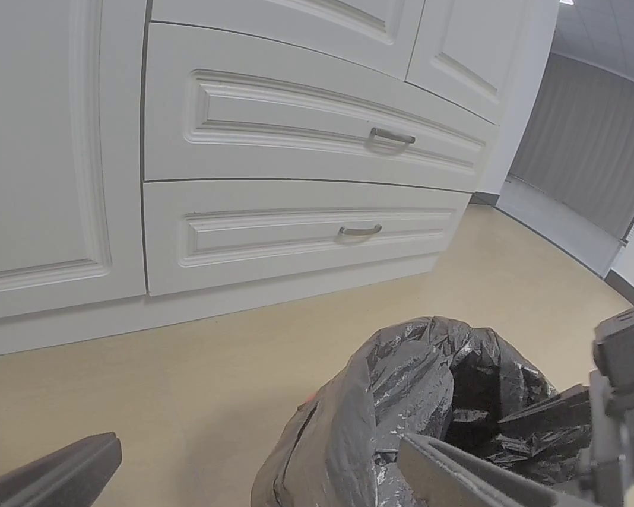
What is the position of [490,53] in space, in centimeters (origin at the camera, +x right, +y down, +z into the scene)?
(38.3, -42.8, 57.3)

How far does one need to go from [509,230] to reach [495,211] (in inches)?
15.41

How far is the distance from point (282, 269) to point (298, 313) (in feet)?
0.359

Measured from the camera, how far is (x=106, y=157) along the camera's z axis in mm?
291

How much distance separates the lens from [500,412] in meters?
0.238

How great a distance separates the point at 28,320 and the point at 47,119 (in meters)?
0.289

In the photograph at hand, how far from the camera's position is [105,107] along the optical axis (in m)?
0.266

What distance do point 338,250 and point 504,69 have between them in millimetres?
587

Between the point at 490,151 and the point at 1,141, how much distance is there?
95.5 cm

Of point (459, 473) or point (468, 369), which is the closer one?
point (459, 473)

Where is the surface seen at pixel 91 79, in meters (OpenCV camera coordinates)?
(-0.221, -0.189, 0.243)

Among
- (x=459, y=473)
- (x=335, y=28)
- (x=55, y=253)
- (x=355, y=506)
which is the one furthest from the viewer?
(x=335, y=28)

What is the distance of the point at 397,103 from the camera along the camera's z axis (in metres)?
0.498

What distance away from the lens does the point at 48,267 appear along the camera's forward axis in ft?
0.988

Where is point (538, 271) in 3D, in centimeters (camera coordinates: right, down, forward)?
(102.9, 5.6, 129.8)

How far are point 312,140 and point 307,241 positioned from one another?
180 mm

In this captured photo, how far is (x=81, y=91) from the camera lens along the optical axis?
24.1cm

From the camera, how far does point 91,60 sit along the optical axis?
0.765 feet

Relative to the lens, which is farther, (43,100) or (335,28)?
(335,28)

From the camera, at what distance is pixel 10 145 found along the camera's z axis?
0.216m

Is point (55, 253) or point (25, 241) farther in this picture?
point (55, 253)

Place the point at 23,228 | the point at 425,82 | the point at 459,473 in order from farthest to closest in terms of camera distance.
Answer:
1. the point at 425,82
2. the point at 23,228
3. the point at 459,473

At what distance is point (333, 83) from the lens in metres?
0.414
